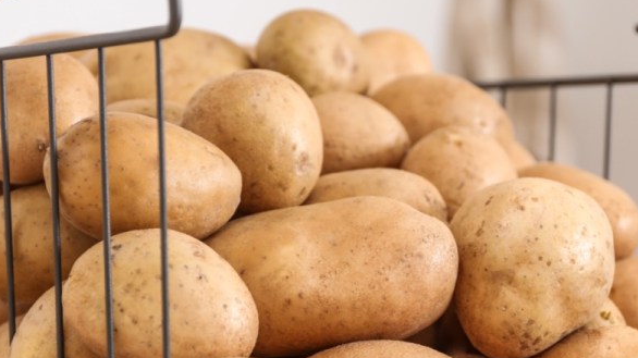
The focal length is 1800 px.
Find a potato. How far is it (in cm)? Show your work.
Position in the image: (341, 271)
Edges: (241, 275), (456, 267)
Apparent size = sqrt((456 - 241)**2 + (275 - 267)**2) = 215 px
True size ~ 9.6 cm
Depth = focal length * true size / apparent size = 1800 * 9.6 / 215 = 80.4 cm
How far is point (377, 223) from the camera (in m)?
0.811
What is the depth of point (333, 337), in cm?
80.3
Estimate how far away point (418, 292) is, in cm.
80.2
